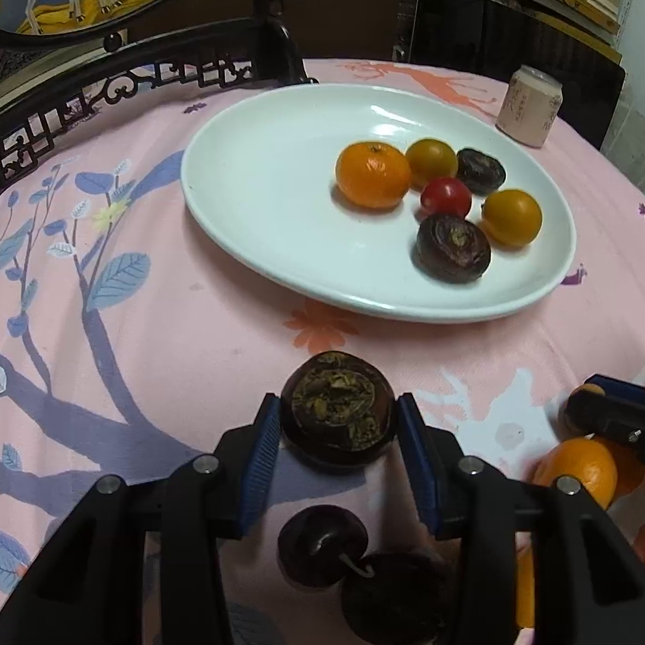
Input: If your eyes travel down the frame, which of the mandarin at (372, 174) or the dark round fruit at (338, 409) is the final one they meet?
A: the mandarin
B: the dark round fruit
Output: B: the dark round fruit
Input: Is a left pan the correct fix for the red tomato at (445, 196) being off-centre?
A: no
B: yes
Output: A: no
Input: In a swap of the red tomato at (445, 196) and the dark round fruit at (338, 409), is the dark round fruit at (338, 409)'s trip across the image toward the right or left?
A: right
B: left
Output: A: right
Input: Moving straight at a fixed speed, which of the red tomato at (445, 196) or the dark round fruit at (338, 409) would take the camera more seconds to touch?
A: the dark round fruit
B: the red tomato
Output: B: the red tomato
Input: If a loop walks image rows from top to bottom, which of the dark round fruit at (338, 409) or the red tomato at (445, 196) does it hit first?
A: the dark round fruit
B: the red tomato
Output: B: the red tomato
